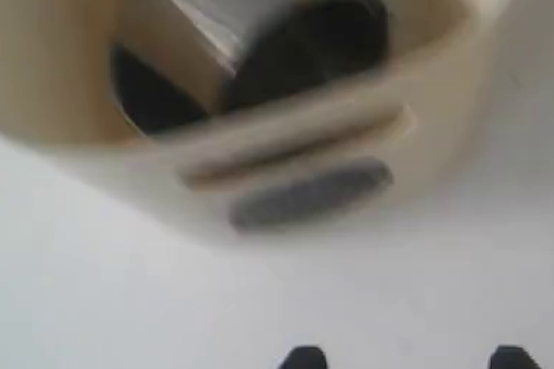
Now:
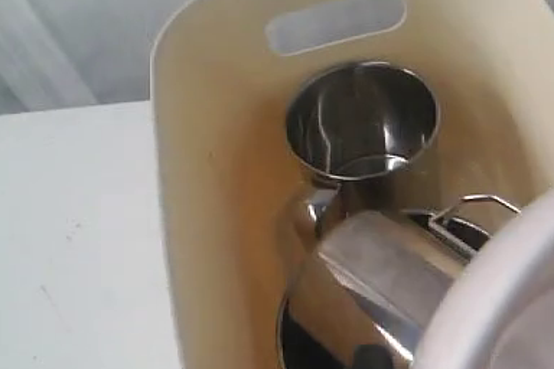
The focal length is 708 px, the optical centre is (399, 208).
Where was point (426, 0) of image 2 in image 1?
out of view
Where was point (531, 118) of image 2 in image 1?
out of view
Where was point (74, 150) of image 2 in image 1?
out of view
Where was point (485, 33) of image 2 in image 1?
out of view
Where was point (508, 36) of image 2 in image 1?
out of view
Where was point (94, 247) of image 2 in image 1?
out of view
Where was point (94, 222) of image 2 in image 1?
out of view
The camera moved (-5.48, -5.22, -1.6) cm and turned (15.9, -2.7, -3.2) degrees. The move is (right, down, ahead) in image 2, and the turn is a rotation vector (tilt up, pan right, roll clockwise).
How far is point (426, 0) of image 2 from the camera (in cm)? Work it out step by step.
Match in image 1: out of view, so can't triangulate
Depth by eye ≈ 37.9 cm
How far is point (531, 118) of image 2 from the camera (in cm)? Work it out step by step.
Match in image 1: out of view, so can't triangulate
Depth by eye ≈ 36.0 cm
